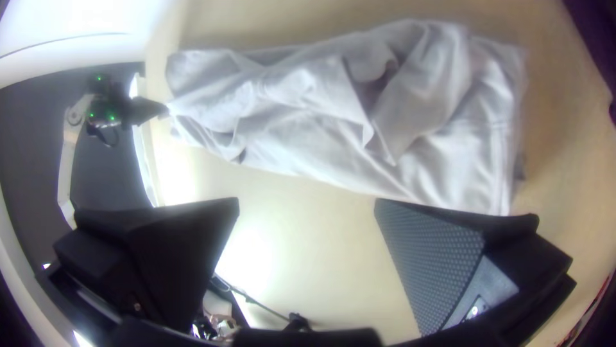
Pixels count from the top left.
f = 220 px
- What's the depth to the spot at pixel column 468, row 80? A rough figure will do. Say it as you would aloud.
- one hundred forty-five millimetres
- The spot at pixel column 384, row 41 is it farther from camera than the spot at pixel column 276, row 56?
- nope
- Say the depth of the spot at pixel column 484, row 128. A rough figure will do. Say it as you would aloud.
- one hundred forty-four millimetres
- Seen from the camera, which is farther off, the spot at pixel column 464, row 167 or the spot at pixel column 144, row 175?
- the spot at pixel column 144, row 175
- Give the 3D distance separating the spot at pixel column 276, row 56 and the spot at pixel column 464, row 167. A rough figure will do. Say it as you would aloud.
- two hundred forty millimetres
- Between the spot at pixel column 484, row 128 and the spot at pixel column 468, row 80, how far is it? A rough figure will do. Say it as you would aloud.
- forty-four millimetres
